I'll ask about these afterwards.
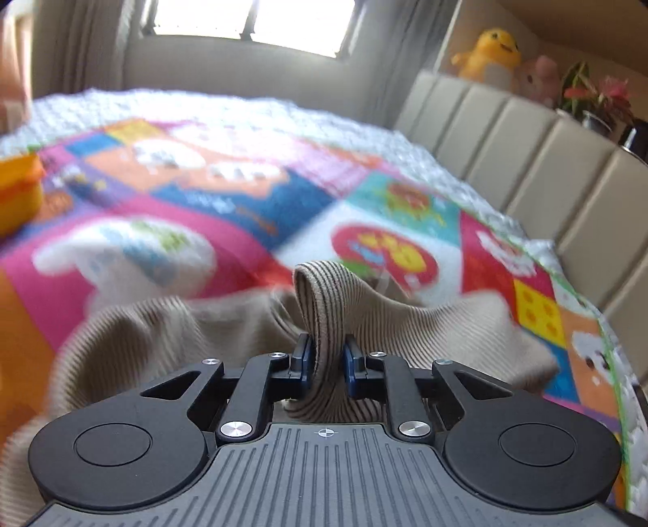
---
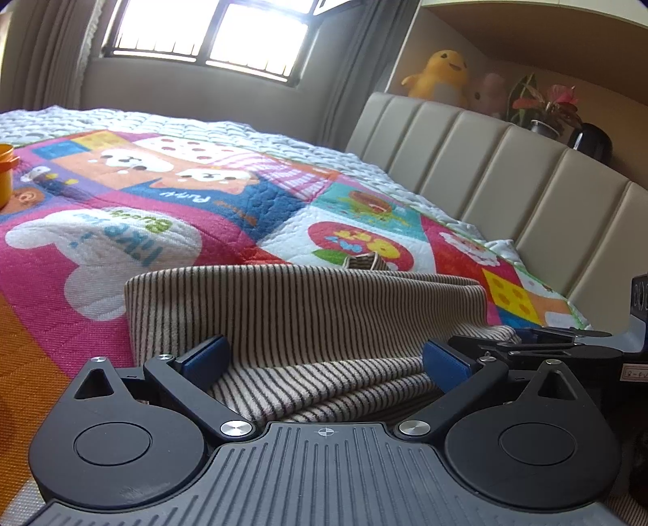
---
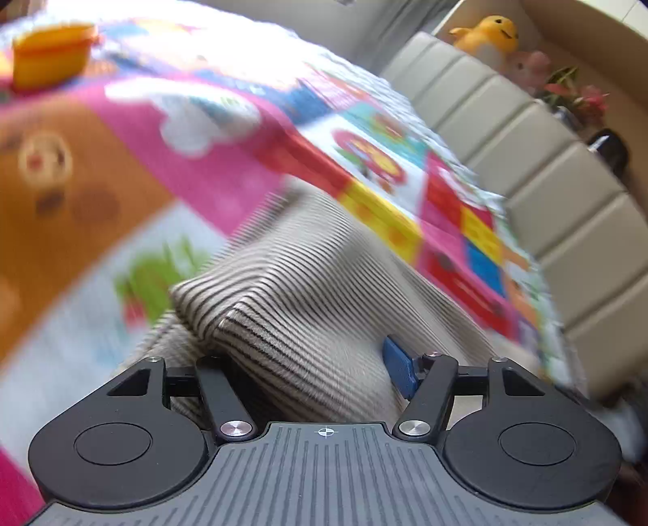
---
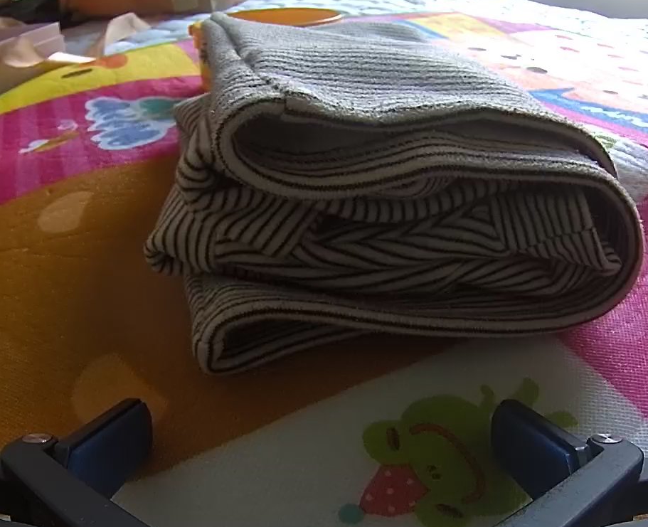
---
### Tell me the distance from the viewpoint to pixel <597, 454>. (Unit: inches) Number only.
3.6

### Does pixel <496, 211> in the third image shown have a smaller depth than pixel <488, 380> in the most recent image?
nope

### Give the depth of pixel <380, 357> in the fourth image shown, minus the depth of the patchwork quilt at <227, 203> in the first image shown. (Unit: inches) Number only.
-4.2

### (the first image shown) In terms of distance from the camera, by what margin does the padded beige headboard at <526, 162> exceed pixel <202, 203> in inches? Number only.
13.4

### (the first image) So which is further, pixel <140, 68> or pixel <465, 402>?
pixel <140, 68>

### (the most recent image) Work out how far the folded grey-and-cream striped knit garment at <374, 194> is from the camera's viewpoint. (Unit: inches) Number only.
6.6

